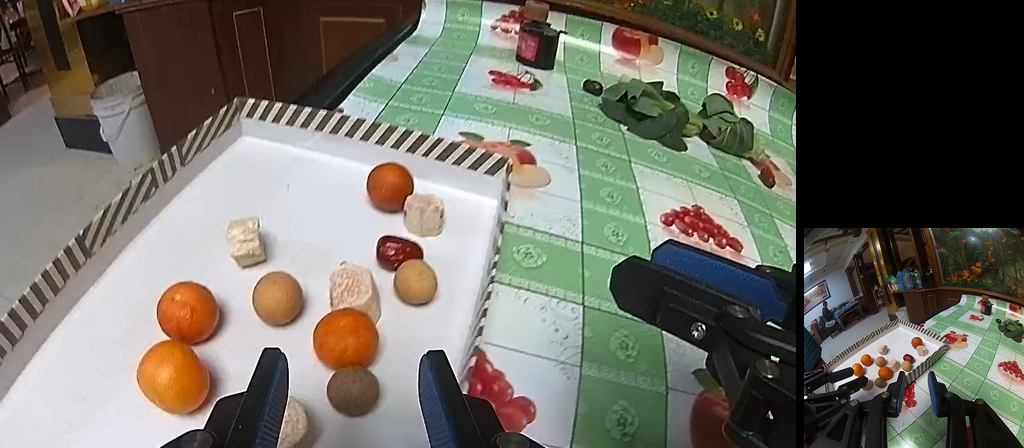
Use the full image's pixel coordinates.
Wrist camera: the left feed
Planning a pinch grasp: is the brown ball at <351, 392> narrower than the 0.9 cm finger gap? no
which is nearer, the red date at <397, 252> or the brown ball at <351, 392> the brown ball
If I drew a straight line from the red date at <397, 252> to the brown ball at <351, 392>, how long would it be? roughly 9.1 cm
